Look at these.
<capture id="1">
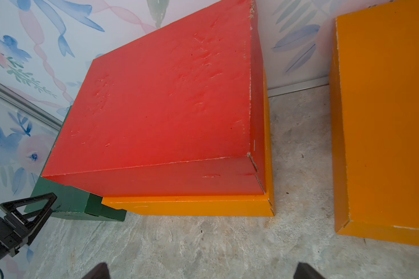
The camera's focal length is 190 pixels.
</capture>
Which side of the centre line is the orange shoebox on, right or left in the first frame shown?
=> right
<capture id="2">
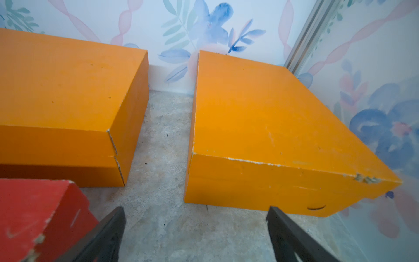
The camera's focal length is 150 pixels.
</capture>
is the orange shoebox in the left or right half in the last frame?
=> left
